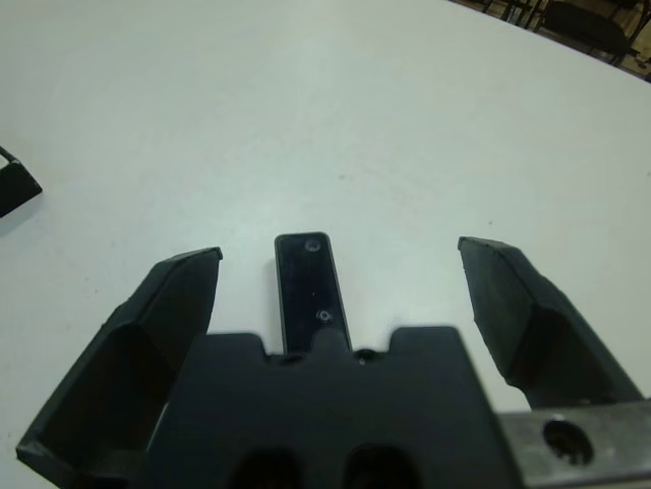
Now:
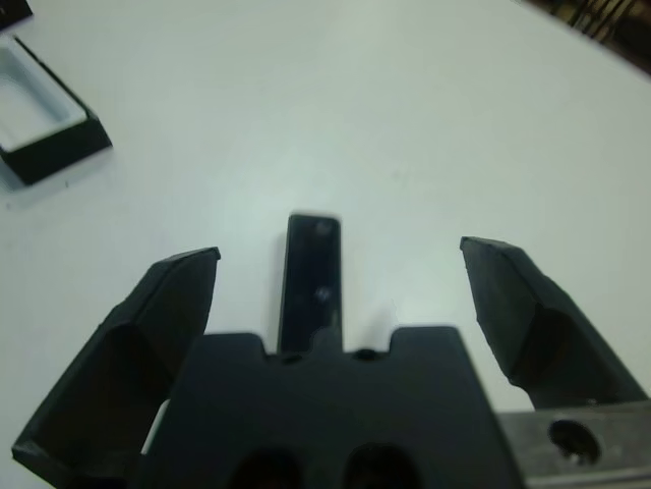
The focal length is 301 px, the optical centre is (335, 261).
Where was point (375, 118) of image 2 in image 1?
[317, 125]
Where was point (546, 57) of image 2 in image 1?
[476, 46]
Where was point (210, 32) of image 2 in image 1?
[140, 66]
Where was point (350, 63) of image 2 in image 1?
[285, 77]
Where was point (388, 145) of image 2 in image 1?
[332, 148]
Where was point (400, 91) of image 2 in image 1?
[338, 96]
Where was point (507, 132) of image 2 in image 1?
[448, 120]
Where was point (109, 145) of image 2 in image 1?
[39, 191]
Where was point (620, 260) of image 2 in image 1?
[579, 222]
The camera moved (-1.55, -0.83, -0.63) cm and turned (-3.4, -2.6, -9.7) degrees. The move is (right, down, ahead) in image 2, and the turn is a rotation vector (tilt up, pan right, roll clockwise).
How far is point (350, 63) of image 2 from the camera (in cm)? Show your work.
Match in image 1: (285, 77)
Lens distortion: small
Without the rotation = (285, 77) rotated by (3.4, 2.6, 9.7) degrees = (331, 47)
Shift in x = 331 - 350 = -19 px
Pixels from centre = 331 - 335 = -4 px
Depth = (focal length * move right - pixels from centre * move ahead) / shift = (301 * (-1.55) - (-4) * (-0.63)) / (-19) = (-466.55 - 2.52) / (-19) = -469.07 / (-19) = 24.7 cm
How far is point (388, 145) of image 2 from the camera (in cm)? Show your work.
Match in image 1: (332, 148)
Lens distortion: small
Without the rotation = (332, 148) rotated by (3.4, 2.6, 9.7) degrees = (367, 129)
Shift in x = 367 - 388 = -21 px
Pixels from centre = 367 - 335 = 32 px
Depth = (focal length * move right - pixels from centre * move ahead) / shift = (301 * (-1.55) - 32 * (-0.63)) / (-21) = (-466.55 - (-20.16)) / (-21) = -446.39 / (-21) = 21.3 cm
